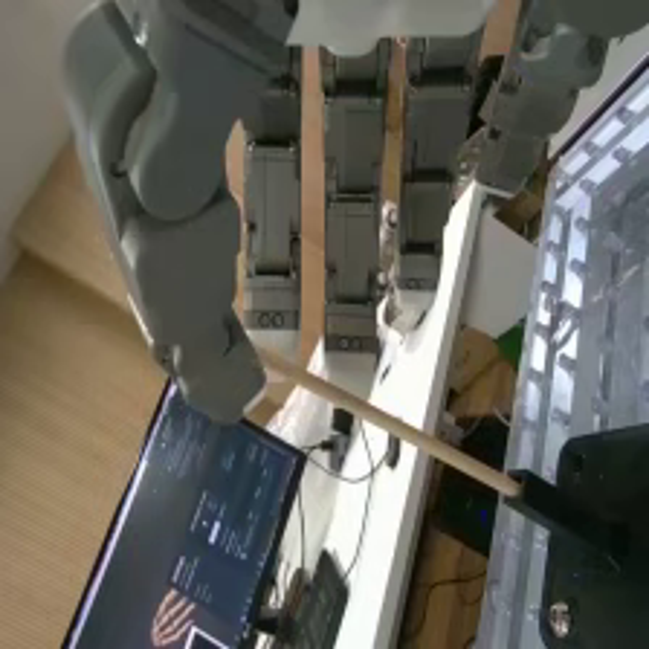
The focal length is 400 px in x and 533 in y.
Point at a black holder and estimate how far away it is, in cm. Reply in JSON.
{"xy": [595, 517], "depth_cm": 15.2}
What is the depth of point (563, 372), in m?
0.229
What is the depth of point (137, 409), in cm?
249.0
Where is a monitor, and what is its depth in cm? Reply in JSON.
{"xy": [186, 554], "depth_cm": 78.6}
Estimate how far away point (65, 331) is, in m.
2.473
